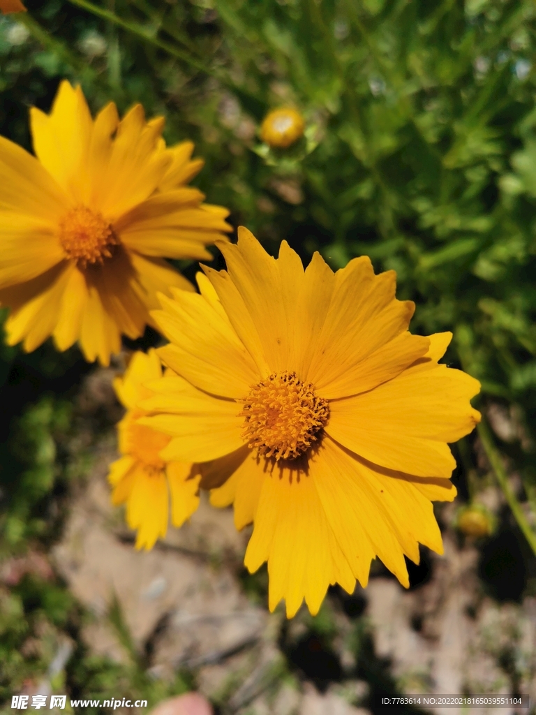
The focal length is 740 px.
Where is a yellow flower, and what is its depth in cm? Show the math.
Pixel: (313, 414)
Edges: (220, 245), (407, 586)
Size in pixels = sqrt((407 - 220)^2 + (586 - 245)^2) = 389 px
Real size: about 5.4 cm
Distance = focal length * real size / size in pixels = 740 * 5.4 / 389 = 10.3 cm
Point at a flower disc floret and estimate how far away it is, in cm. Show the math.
Pixel: (283, 416)
Edges: (257, 450), (309, 382)
Size in pixels = sqrt((309 - 257)^2 + (450 - 382)^2) = 86 px
Real size: about 1.2 cm
Distance = focal length * real size / size in pixels = 740 * 1.2 / 86 = 10.3 cm
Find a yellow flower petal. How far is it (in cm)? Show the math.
Pixel: (293, 541)
Edges: (283, 470), (311, 613)
Size in pixels = sqrt((311 - 283)^2 + (613 - 470)^2) = 146 px
Real size: about 2.1 cm
Distance = focal length * real size / size in pixels = 740 * 2.1 / 146 = 10.6 cm
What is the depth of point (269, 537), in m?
0.107
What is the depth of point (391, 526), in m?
0.100
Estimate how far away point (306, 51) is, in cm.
15.6
